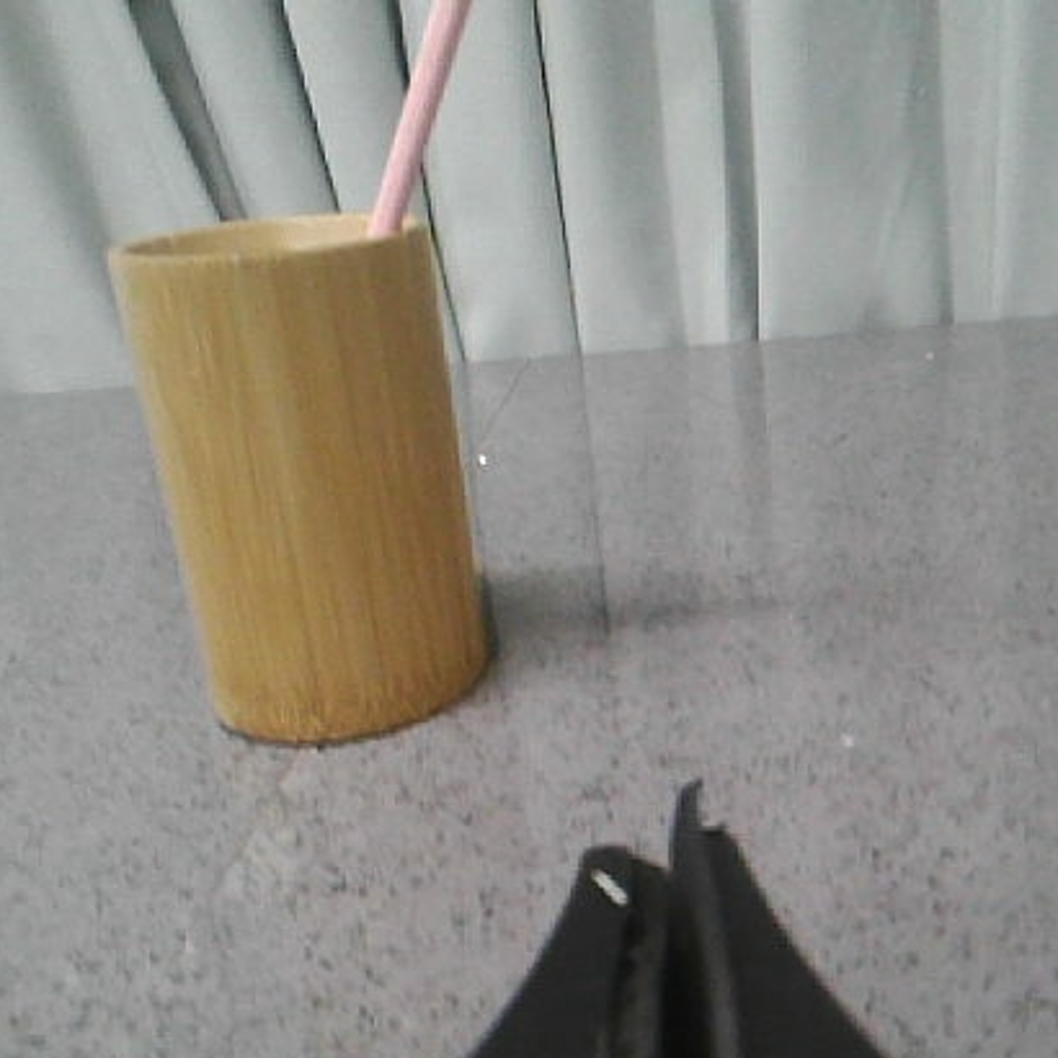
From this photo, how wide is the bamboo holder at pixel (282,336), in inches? About 3.0 in.
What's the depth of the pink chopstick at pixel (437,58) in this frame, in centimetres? About 30.6 cm.
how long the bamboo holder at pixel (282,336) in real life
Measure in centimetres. Around 15.1 cm long.
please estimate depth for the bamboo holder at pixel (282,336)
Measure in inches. About 12.1 in from the camera.
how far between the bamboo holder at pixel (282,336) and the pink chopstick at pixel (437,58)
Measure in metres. About 0.076 m, straight-line.
